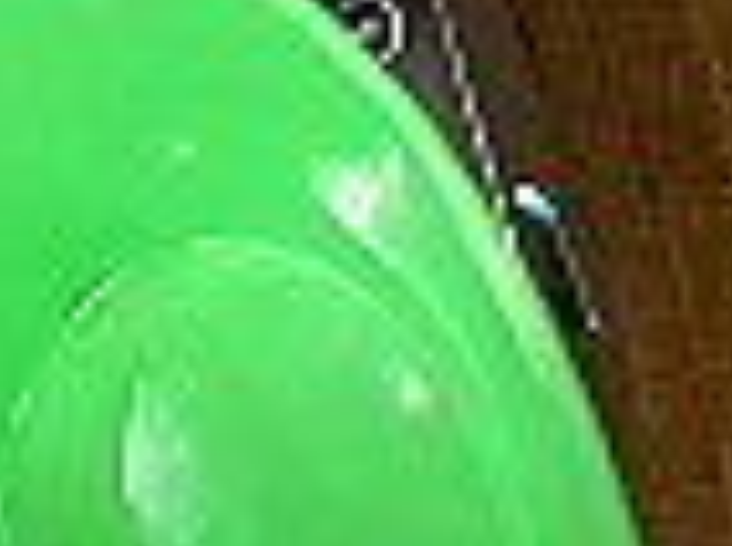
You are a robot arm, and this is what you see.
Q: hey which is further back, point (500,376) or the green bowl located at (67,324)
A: green bowl located at (67,324)
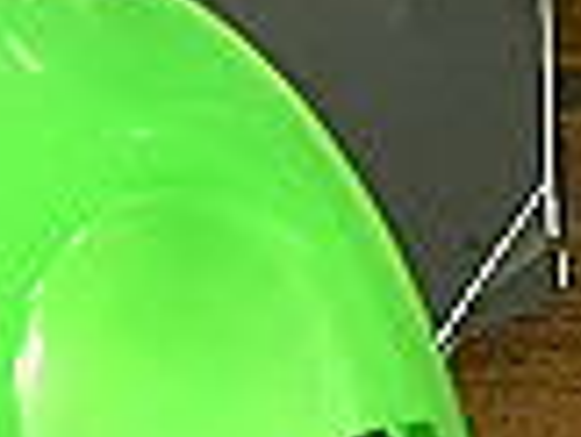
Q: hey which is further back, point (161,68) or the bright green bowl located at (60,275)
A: bright green bowl located at (60,275)
